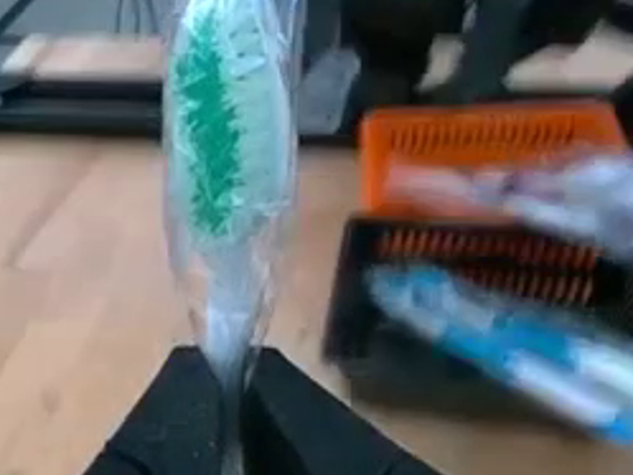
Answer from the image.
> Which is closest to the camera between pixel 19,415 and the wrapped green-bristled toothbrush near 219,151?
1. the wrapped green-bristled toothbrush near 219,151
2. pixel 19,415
1
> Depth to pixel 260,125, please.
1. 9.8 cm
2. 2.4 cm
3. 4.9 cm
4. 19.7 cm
1
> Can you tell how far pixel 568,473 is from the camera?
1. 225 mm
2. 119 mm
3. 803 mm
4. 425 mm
4
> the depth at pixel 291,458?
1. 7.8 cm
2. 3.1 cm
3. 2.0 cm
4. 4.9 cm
1
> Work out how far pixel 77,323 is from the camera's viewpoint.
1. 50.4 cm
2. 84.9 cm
1
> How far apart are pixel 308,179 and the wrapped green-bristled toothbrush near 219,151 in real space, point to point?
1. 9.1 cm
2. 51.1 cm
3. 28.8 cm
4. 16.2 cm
2
